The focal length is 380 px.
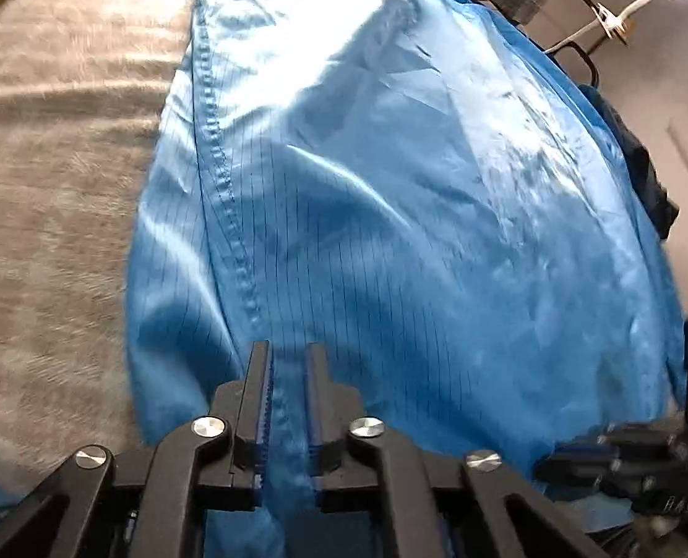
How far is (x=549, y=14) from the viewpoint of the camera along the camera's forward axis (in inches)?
47.42

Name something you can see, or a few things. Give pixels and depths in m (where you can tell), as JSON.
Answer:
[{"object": "dark cloth", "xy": [649, 188]}, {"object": "large light-blue pinstriped garment", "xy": [408, 188], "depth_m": 0.239}]

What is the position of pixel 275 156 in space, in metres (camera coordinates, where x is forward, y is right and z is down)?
(0.187, -0.034, -0.063)

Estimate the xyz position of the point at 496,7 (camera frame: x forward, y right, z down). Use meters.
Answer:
(0.825, 0.468, -0.746)

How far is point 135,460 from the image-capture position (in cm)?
6.9

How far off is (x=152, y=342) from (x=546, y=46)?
6.086 ft

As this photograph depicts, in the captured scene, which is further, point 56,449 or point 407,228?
point 407,228

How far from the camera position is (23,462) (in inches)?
3.81

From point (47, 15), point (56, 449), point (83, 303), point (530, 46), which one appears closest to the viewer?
point (56, 449)

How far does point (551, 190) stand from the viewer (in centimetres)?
34.5

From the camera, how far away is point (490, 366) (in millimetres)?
203

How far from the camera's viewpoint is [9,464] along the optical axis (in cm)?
9.4

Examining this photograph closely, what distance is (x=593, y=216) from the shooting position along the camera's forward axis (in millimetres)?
375

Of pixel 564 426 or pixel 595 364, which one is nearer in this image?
pixel 564 426

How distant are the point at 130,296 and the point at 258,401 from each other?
0.252ft

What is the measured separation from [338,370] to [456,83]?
1.036 feet

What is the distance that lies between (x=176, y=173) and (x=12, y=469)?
15.7 centimetres

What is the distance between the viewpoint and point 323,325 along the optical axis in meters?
0.170
